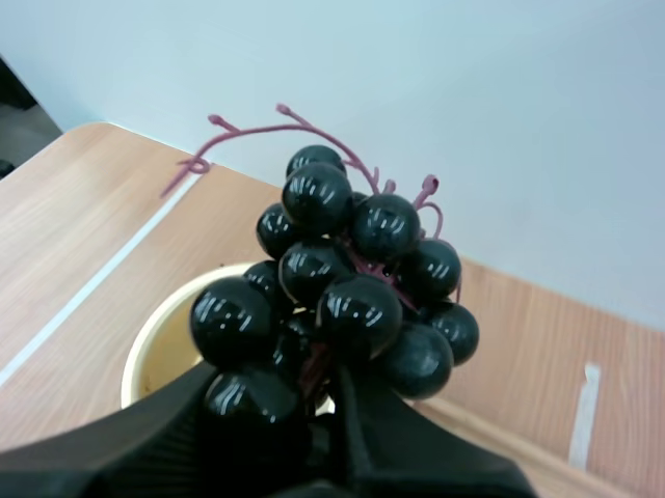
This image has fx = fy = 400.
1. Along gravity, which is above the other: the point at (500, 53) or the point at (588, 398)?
The point at (500, 53) is higher.
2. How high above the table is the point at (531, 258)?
Its height is 34 mm.
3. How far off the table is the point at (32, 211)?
It's 0 mm up.
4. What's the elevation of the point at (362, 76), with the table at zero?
Its height is 168 mm.
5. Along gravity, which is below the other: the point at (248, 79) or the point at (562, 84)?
The point at (248, 79) is lower.
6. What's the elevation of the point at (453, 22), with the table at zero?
Its height is 218 mm.
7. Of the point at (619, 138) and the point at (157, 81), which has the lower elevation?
It's the point at (157, 81).
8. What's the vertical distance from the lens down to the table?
It's 336 mm up.
